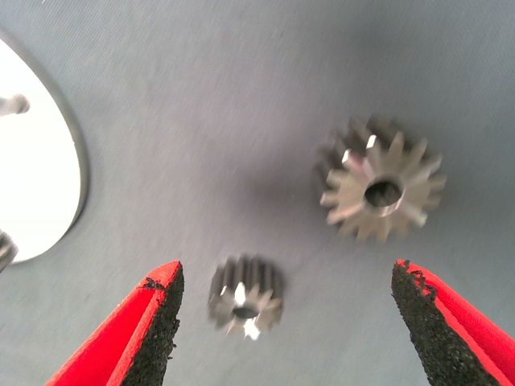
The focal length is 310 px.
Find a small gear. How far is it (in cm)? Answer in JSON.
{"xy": [245, 297], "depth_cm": 17.0}
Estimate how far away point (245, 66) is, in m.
0.130
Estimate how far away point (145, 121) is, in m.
0.138
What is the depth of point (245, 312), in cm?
17.6
